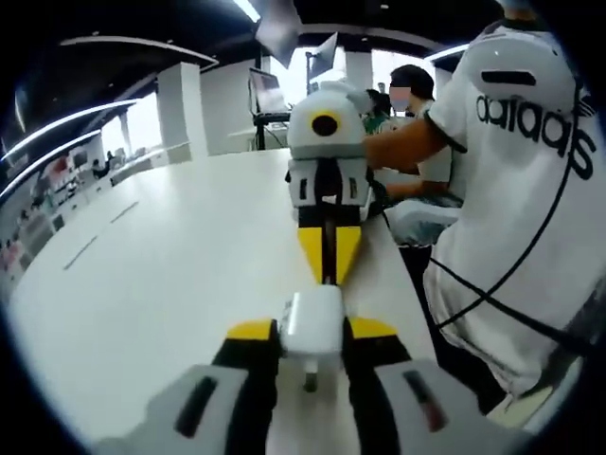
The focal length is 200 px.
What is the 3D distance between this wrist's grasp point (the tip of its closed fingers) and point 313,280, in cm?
4.7

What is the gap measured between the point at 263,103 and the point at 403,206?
0.70 metres

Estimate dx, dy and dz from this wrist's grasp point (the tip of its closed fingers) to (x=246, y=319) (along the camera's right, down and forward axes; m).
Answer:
(-0.044, 0.021, 0.012)

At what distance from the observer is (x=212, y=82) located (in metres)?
3.62

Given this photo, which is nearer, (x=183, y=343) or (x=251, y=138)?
(x=183, y=343)

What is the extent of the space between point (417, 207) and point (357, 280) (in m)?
0.36

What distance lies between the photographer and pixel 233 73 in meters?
3.52

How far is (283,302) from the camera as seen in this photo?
15.1 centimetres

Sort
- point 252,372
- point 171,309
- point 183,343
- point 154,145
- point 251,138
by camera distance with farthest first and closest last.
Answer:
1. point 154,145
2. point 251,138
3. point 171,309
4. point 183,343
5. point 252,372

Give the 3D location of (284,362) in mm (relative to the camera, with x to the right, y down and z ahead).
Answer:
(-15, 89, 107)

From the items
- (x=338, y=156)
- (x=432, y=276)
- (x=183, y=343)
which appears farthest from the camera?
(x=432, y=276)

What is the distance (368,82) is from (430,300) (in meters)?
4.68

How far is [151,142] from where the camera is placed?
356.9 cm

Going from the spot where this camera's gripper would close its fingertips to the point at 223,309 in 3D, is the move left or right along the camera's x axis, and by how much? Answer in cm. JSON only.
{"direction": "left", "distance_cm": 6.6}

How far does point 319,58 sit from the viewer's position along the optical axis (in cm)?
118.4

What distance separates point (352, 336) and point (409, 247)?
37.1 centimetres

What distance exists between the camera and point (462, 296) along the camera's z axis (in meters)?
0.20

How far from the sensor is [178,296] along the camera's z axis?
0.15 meters

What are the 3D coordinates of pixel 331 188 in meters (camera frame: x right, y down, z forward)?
(0.027, -0.041, 0.213)

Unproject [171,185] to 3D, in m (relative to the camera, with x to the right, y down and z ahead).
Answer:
(-0.387, -0.117, 0.467)

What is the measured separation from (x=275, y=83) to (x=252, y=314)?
109.5 cm

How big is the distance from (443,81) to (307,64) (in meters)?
3.80

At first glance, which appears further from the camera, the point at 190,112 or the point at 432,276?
the point at 190,112

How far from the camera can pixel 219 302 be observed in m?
0.15

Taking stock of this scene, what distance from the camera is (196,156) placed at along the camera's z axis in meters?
3.67

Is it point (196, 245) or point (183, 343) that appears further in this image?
point (196, 245)

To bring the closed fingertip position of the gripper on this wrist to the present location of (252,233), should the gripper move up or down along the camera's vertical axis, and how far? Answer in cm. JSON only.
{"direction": "up", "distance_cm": 4.1}
